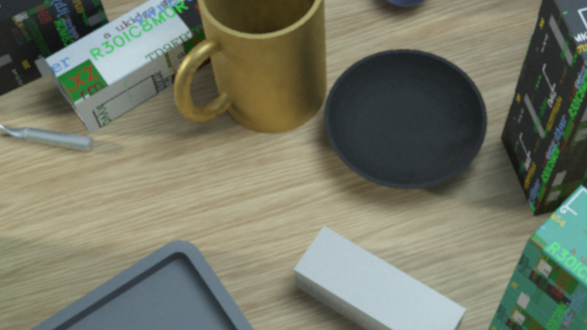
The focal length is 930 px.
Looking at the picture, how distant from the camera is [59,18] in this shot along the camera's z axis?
626 mm

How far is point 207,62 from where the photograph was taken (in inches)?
26.10

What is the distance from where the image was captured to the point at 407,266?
588mm

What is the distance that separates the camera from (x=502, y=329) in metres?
0.51

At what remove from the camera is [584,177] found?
56.2 centimetres

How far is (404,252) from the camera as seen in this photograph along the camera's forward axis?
1.943 ft

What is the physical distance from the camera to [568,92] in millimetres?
489

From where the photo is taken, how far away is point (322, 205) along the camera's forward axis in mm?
610

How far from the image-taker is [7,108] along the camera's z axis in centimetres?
65.7

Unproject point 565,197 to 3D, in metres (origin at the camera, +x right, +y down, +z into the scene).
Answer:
(0.170, 0.020, 0.583)

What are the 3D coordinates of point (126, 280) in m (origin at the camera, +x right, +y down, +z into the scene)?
(-0.104, 0.072, 0.577)
